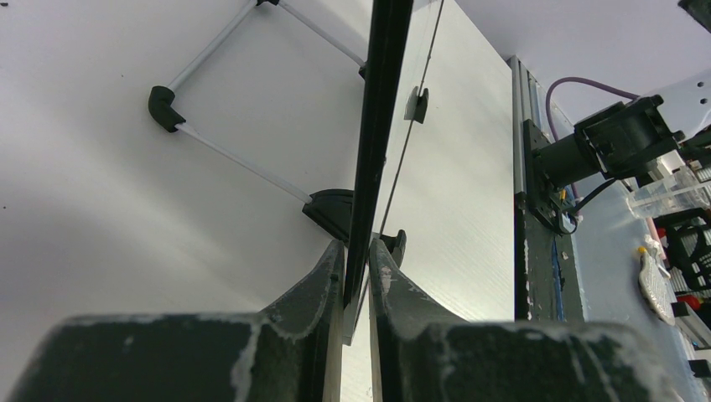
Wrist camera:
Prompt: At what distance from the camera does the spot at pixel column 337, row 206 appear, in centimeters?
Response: Somewhere near 22.4 cm.

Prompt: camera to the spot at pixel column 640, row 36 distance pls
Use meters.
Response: About 0.635 m from the camera.

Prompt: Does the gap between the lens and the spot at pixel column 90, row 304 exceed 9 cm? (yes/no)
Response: yes

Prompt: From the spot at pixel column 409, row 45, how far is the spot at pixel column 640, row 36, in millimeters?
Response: Straight line: 503 mm.

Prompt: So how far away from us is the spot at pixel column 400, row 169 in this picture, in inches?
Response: It's about 12.2 in away.

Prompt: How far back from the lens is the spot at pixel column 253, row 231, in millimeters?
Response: The camera is 198 mm from the spot at pixel column 253, row 231.

